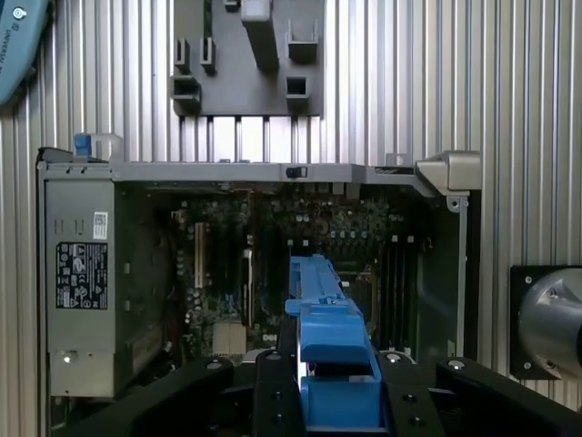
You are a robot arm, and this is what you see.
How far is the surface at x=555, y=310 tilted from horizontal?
80°
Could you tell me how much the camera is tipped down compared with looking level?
88°
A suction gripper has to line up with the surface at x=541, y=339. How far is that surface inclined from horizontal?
74°
